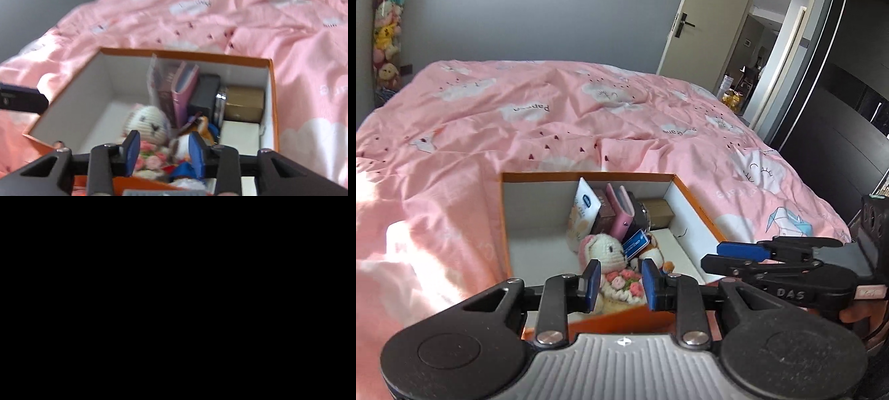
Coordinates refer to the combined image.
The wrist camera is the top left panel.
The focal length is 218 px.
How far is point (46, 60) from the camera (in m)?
0.517
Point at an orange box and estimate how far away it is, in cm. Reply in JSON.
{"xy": [183, 53], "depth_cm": 34.2}
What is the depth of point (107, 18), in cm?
75.4
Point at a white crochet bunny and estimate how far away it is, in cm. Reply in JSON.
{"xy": [150, 121], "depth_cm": 28.3}
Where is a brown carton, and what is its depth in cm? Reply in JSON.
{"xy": [244, 104], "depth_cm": 31.3}
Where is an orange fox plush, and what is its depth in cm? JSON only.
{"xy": [202, 125], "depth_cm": 27.6}
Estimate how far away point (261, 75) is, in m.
0.320
